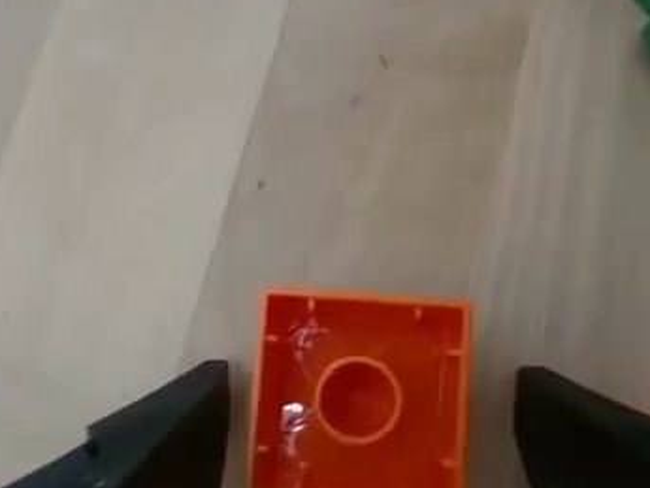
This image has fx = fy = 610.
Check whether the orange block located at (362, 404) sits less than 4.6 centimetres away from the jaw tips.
Yep.

